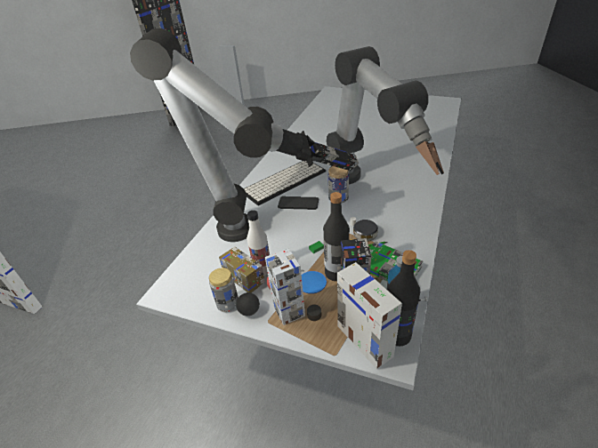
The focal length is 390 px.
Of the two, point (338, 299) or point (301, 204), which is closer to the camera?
point (338, 299)

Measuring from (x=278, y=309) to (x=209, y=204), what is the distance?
1.730 m

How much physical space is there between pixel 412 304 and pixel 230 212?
0.678 m

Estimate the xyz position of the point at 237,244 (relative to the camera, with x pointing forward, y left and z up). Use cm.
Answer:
(138.2, 21.6, -7.0)

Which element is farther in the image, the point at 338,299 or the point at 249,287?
the point at 249,287

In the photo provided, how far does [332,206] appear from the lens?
1.061 m

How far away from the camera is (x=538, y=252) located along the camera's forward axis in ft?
6.974

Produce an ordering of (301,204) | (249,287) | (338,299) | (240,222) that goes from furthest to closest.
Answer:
1. (301,204)
2. (240,222)
3. (249,287)
4. (338,299)

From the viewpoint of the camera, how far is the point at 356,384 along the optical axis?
63.93 inches

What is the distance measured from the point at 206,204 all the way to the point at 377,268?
5.701ft

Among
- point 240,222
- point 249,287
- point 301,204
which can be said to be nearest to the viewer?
point 249,287

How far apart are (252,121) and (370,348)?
2.132 feet

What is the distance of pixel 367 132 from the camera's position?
6.437ft

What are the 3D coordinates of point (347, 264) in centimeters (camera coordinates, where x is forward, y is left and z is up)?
(102.3, -12.8, -10.7)

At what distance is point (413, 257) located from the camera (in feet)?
2.800

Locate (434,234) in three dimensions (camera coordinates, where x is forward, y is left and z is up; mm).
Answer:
(1349, -475, -36)

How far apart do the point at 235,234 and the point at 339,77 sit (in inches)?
25.47

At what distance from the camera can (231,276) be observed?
3.620 feet

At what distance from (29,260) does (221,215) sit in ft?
5.586

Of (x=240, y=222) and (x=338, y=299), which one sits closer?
(x=338, y=299)

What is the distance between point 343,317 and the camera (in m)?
1.027

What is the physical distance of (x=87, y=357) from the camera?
5.992 ft

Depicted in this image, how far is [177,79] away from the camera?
102.9cm
